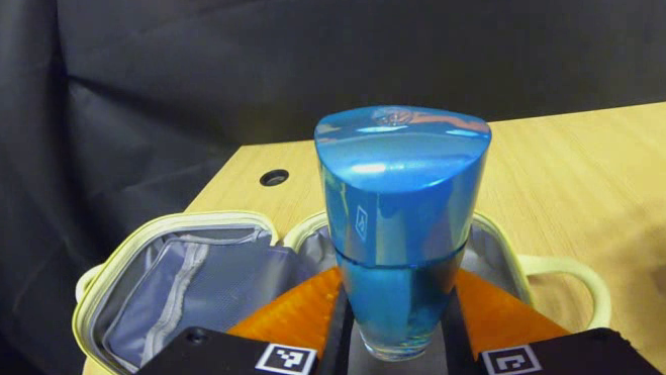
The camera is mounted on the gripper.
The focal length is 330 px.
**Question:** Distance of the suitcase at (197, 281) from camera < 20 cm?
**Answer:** No.

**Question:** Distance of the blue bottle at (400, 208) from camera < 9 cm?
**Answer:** Yes.

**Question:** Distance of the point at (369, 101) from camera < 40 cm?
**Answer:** No.

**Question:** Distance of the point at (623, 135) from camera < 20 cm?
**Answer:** No.

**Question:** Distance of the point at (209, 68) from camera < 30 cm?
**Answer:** No.

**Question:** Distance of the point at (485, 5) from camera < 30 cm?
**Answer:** No.

